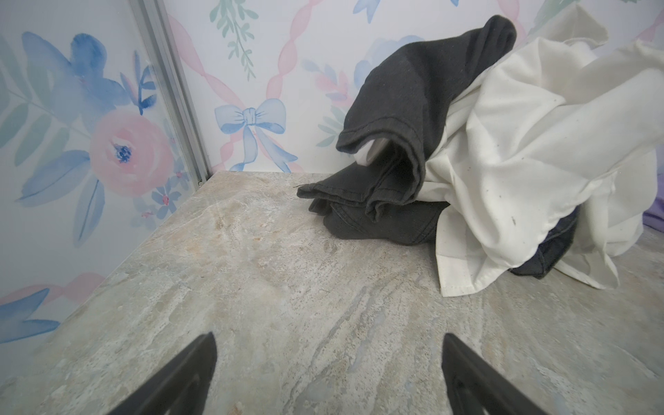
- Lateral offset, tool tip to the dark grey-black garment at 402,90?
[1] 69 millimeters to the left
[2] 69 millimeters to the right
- 2
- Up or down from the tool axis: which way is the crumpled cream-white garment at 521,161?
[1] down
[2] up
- 2
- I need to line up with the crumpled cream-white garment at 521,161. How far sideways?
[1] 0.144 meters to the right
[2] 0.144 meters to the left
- 1
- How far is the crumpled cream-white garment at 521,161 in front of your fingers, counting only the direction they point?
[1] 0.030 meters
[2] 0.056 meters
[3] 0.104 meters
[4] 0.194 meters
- 3
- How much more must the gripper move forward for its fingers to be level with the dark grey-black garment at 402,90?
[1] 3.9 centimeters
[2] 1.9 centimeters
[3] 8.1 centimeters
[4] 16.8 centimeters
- 4
